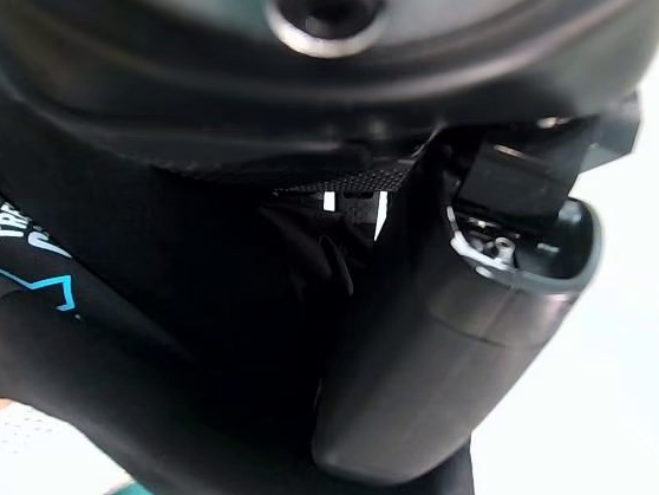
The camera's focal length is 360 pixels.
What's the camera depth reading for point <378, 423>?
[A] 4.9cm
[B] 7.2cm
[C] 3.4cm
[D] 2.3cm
B
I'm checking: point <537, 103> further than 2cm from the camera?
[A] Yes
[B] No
A
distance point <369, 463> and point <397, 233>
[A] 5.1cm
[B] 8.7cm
A
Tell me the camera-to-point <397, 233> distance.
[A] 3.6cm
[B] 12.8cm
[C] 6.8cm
C
